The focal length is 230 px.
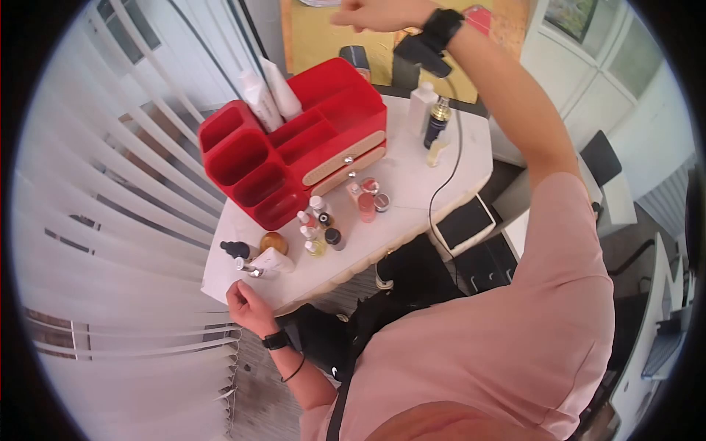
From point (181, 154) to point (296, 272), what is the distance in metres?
0.575

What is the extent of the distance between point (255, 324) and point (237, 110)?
42.3cm

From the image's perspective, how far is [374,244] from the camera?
0.501 m

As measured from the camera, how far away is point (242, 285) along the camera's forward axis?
0.417 meters

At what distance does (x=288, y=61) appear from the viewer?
0.764 meters

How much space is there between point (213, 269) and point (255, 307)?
193 mm

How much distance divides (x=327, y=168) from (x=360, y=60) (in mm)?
593

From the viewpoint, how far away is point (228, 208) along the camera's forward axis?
1.701ft

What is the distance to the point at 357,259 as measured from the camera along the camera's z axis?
49.2cm

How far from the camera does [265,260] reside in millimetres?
374

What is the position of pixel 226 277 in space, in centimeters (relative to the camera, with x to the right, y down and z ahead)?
(-34.2, 14.9, 50.0)

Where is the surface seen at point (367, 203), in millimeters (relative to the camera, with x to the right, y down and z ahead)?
(17, -31, 439)

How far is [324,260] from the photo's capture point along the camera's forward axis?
491 millimetres

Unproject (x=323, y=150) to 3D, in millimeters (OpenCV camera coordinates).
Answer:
(-75, -147, 456)

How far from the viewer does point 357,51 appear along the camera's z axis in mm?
698

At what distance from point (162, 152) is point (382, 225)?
2.522 feet

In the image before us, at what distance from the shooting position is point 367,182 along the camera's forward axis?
50.3 cm
